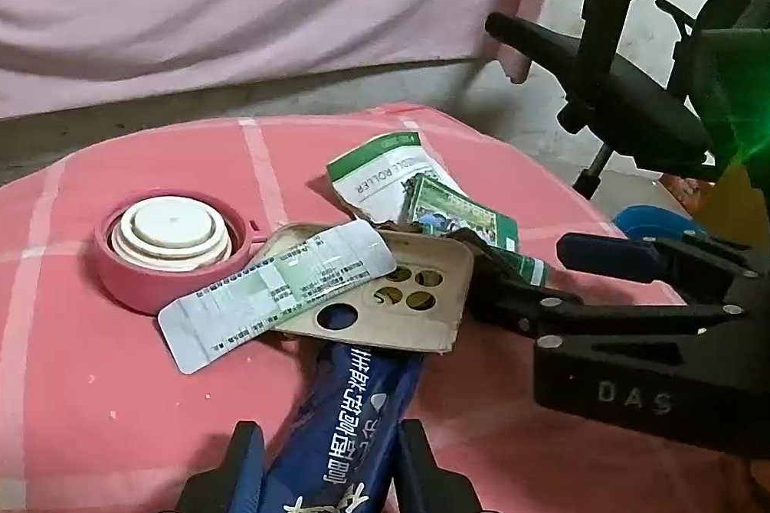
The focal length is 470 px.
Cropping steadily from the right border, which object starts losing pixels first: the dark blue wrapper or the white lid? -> the dark blue wrapper
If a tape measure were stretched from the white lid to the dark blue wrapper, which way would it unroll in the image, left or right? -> right
